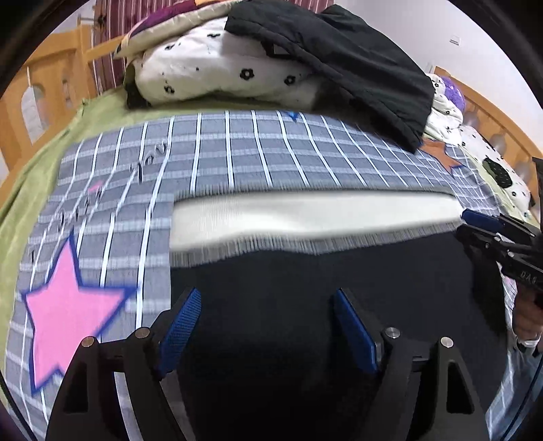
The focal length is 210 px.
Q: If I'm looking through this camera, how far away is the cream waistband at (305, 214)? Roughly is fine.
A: Approx. 5in
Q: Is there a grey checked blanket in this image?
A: Yes
